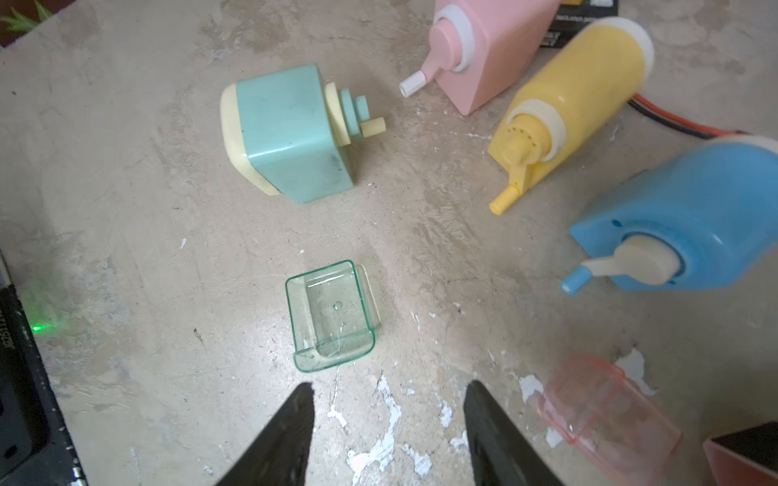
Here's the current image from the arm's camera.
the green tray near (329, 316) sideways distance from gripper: left: 0.046 m
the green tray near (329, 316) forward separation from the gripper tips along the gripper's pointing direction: 0.104 m
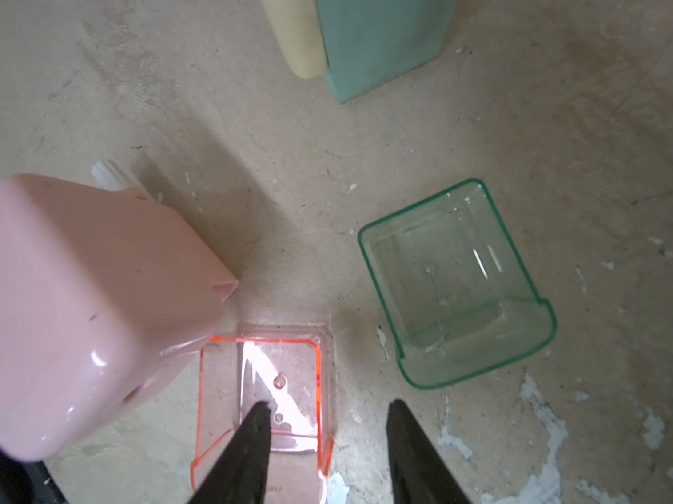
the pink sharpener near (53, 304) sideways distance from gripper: left: 0.071 m
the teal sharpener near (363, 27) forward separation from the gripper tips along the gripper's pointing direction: 0.057 m
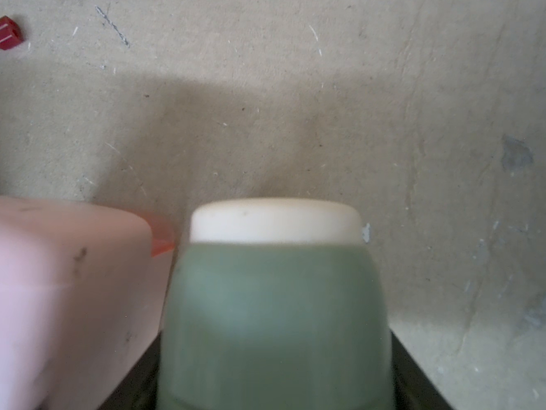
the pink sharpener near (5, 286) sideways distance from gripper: left: 0.058 m
